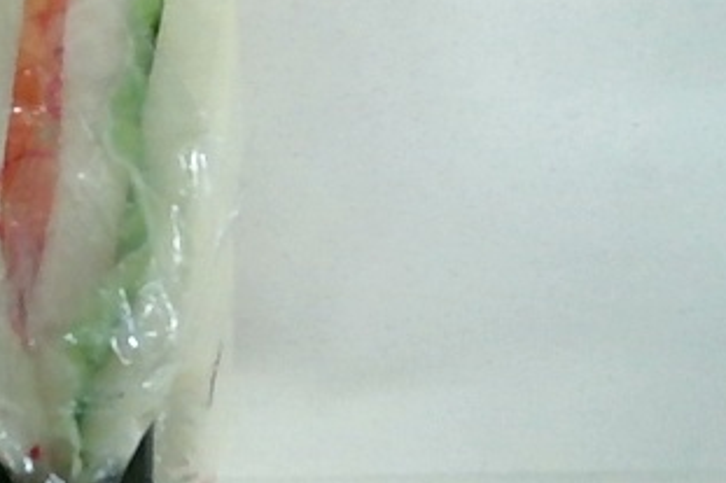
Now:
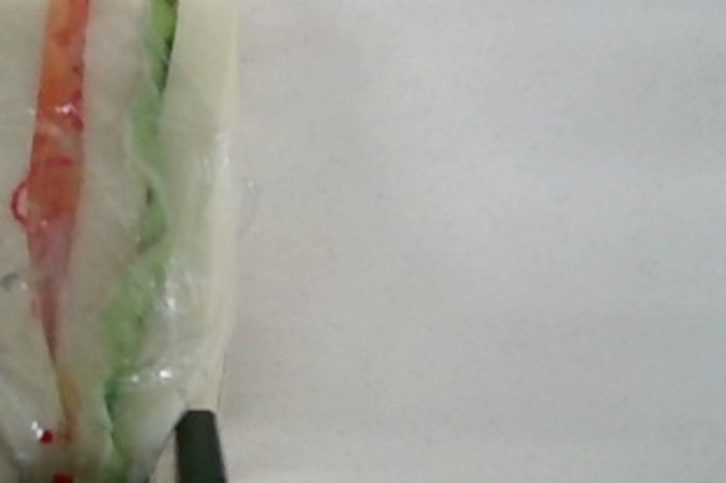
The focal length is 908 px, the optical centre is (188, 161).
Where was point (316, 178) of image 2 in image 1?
[360, 105]
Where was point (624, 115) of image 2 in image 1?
[624, 40]
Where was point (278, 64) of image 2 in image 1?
[325, 7]
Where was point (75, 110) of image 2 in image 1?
moved
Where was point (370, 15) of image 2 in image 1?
out of view
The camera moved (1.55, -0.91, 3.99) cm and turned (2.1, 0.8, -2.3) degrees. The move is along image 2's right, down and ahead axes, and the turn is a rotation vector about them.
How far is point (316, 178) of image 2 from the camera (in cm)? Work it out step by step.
In image 1: (360, 105)
Lens distortion: small
Without the rotation = (360, 105) rotated by (-2.1, -0.8, 2.3) degrees = (348, 145)
Disparity in y = 145 - 178 = -33 px
Pixels from centre = 145 - 161 = -16 px
Depth = (focal length * move down - pixels from centre * move ahead) / disparity = (908 * (-0.91) - (-16) * 3.99) / (-33) = (-826.28 - (-63.84)) / (-33) = -762.44 / (-33) = 23.1 cm
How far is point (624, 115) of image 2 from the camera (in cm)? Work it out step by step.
In image 1: (624, 40)
Lens distortion: small
Without the rotation = (624, 40) rotated by (-2.1, -0.8, 2.3) degrees = (611, 92)
Disparity in y = 92 - 115 = -23 px
Pixels from centre = 92 - 161 = -69 px
Depth = (focal length * move down - pixels from centre * move ahead) / disparity = (908 * (-0.91) - (-69) * 3.99) / (-23) = (-826.28 - (-275.31)) / (-23) = -550.97 / (-23) = 24.0 cm
